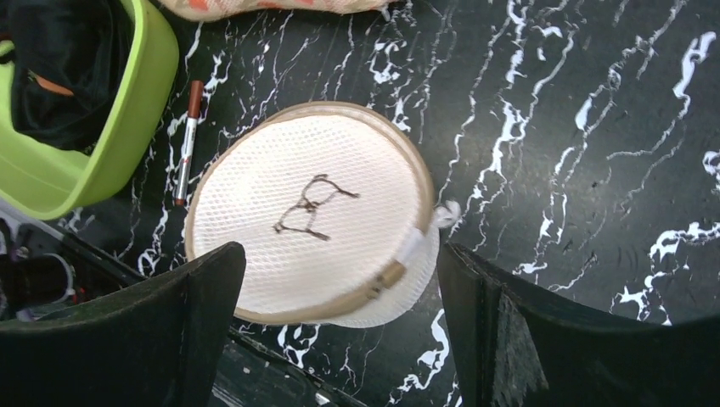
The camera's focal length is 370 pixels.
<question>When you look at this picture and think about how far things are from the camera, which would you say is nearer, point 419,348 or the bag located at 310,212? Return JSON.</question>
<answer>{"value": "bag located at 310,212"}</answer>
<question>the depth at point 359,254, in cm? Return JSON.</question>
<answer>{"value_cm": 21.3}</answer>
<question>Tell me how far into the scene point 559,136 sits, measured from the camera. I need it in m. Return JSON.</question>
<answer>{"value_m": 0.317}</answer>
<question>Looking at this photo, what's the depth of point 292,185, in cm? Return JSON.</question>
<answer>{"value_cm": 25.2}</answer>
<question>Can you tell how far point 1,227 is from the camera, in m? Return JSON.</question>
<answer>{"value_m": 0.468}</answer>
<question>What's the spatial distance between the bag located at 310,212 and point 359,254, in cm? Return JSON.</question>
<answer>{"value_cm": 4.7}</answer>
